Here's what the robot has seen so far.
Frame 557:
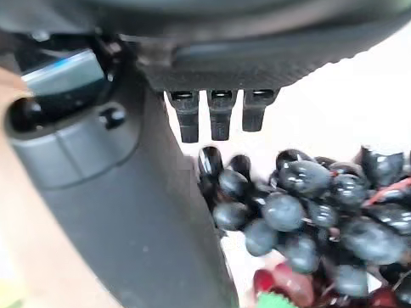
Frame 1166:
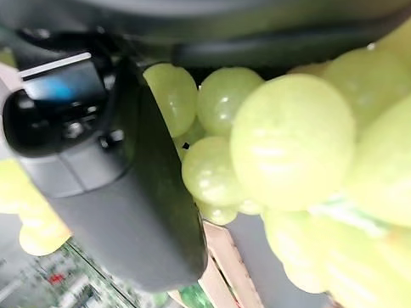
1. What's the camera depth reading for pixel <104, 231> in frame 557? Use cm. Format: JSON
{"result_cm": 6.3}
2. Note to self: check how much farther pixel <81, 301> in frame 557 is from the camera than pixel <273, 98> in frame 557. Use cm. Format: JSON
{"result_cm": 3.5}
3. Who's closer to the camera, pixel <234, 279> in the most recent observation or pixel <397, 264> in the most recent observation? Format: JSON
{"result": "pixel <397, 264> in the most recent observation"}
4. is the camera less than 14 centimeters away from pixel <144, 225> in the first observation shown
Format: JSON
{"result": true}
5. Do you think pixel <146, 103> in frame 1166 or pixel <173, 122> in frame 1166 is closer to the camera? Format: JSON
{"result": "pixel <146, 103> in frame 1166"}
